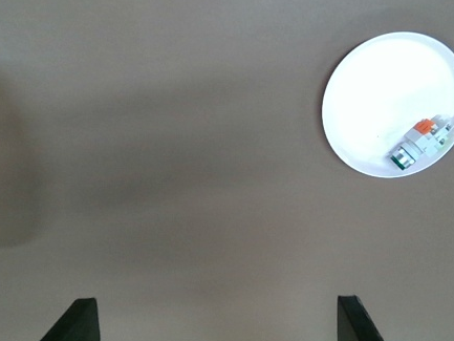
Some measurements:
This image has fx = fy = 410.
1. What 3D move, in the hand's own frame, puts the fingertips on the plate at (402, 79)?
8.4 inches right, 4.6 inches up, 14.1 inches forward.
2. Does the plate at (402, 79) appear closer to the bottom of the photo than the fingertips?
No.
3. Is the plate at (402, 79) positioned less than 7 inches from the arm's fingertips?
No.
